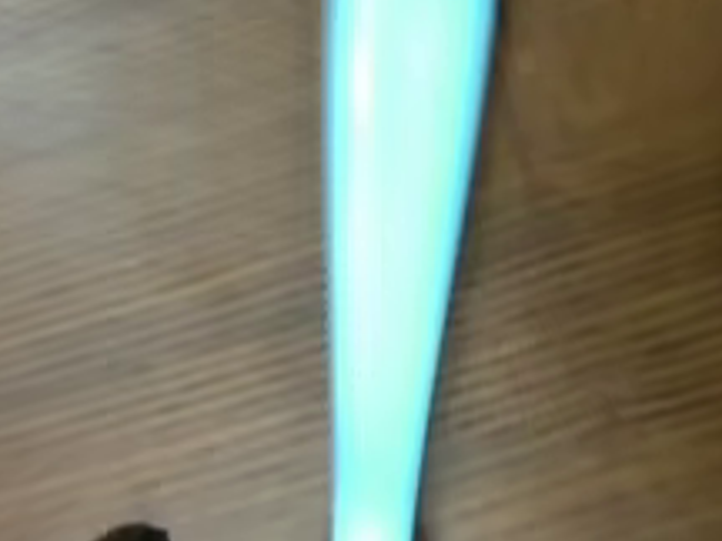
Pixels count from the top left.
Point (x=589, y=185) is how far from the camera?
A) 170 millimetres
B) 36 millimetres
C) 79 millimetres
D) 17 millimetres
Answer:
A
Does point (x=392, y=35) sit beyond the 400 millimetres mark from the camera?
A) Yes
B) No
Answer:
B
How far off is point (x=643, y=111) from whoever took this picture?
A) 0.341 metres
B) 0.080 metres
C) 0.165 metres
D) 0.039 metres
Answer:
C
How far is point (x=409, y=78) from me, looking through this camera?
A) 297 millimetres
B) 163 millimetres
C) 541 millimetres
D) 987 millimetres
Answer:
B
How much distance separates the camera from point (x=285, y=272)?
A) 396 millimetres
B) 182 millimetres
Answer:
B
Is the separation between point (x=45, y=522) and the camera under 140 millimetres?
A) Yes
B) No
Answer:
B
